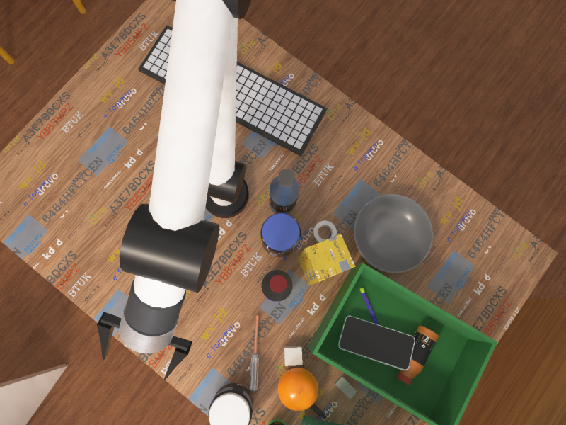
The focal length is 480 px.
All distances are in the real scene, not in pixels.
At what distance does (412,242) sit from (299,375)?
38.2cm

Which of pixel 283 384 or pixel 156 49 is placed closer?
pixel 283 384

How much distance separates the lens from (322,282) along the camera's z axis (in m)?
1.059

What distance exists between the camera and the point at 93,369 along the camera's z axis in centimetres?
187.1

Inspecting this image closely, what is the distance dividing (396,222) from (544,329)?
1.852ft

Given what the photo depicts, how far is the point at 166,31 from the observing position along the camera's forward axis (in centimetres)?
113.8

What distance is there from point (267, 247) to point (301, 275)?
0.434 ft

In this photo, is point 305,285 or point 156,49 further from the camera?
point 156,49

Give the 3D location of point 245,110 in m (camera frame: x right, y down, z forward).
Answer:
(-0.086, -0.234, 1.108)

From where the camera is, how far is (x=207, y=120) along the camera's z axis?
0.510 metres

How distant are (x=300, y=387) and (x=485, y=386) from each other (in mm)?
685

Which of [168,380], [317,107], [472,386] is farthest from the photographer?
[317,107]

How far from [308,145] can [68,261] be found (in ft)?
1.946

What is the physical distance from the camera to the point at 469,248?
1084mm

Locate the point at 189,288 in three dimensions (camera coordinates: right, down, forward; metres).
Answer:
(-0.103, 0.083, 0.527)

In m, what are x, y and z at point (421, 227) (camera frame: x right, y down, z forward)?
(0.308, 0.034, 1.068)

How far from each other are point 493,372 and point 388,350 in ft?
1.823

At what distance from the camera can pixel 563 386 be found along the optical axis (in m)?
1.058

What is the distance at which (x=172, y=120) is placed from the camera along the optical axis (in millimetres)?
502

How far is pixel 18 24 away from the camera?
212.5 centimetres

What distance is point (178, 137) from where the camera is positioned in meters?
0.501

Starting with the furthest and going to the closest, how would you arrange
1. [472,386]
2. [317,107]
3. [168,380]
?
[317,107], [168,380], [472,386]
